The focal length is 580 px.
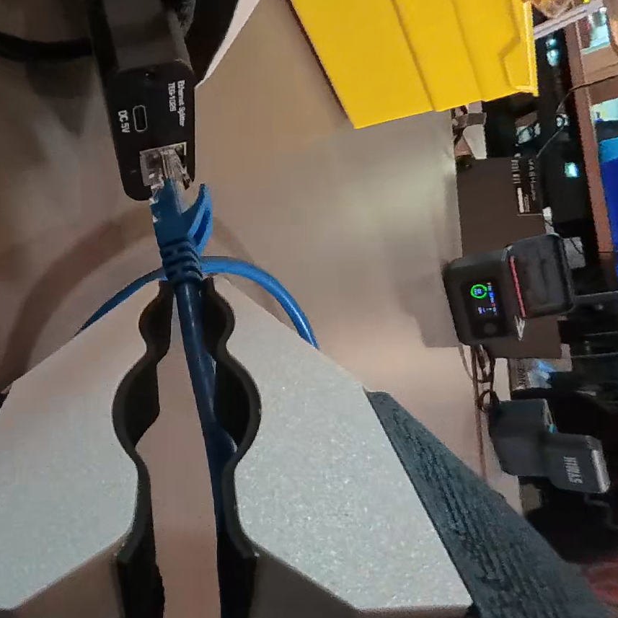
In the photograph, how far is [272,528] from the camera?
72 mm

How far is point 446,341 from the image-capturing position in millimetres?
536

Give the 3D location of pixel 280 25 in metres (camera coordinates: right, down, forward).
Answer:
(-0.020, -0.153, 0.327)

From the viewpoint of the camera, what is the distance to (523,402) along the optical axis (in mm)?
637

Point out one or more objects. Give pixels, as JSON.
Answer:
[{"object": "blue cord", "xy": [175, 234]}]

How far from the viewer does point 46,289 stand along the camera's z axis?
0.155m

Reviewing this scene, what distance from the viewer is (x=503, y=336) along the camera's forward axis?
55.6cm

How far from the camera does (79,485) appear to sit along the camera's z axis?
2.87 inches

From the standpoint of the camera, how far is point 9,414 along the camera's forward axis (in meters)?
0.083

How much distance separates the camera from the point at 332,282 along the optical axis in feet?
1.108
